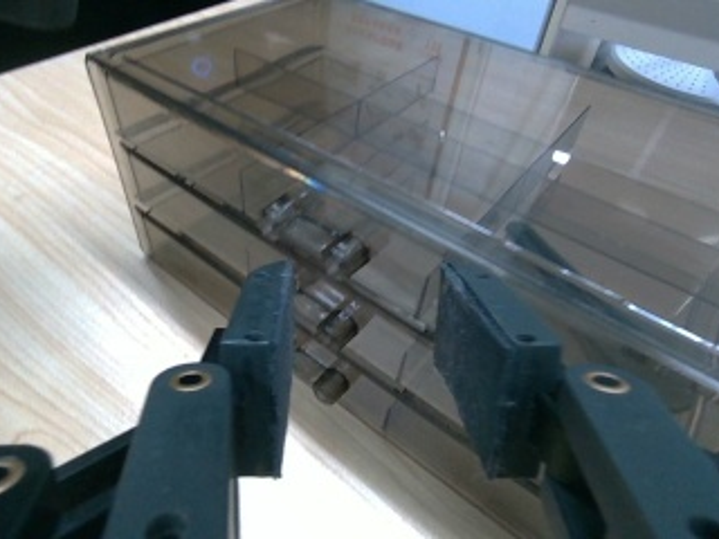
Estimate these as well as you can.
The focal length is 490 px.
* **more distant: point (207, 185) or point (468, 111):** Point (468, 111).
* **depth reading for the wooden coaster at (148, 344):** Not in the image.
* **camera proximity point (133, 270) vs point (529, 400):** Point (529, 400).
